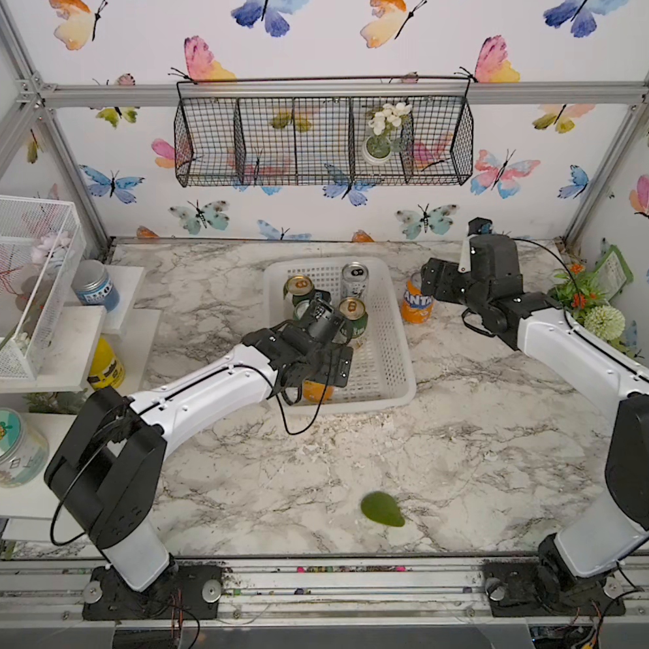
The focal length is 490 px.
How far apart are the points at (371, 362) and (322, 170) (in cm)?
44.4
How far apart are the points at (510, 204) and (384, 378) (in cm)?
53.7
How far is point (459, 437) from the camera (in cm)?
91.4
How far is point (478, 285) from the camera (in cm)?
75.6
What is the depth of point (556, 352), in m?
0.588
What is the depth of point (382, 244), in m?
1.234
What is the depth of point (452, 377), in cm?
99.6
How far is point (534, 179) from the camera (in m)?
1.122
